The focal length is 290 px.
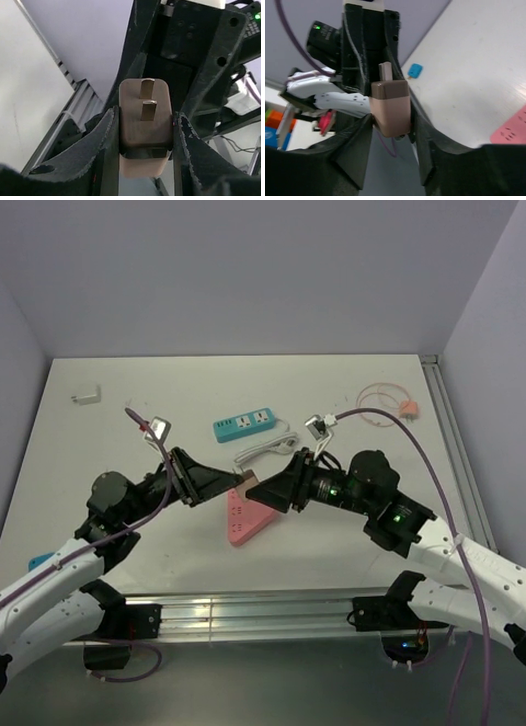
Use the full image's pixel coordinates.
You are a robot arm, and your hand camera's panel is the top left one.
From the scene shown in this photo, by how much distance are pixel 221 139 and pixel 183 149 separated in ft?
2.742

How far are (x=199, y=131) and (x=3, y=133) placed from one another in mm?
366

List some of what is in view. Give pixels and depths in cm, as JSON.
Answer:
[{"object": "plug", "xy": [144, 125], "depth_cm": 12.0}]

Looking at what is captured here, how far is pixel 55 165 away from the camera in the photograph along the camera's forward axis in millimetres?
76

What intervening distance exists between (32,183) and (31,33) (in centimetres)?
68.9

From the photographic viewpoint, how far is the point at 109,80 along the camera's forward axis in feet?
2.691

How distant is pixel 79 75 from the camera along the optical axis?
2.691ft

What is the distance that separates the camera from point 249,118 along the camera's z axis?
1.797ft

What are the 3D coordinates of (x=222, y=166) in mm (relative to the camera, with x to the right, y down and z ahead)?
(24, 18, 75)

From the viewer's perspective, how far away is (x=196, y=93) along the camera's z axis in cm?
18.8

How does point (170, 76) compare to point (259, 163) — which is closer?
point (170, 76)

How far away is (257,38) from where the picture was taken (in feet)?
0.910

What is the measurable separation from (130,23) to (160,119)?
4.17 inches

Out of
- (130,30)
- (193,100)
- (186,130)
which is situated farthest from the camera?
(130,30)

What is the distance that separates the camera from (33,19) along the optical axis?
75.9cm

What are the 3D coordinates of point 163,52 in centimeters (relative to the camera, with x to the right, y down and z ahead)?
(2.7, -3.7, 23.2)

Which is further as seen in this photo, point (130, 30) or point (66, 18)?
point (66, 18)

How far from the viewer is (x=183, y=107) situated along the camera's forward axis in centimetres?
18.4
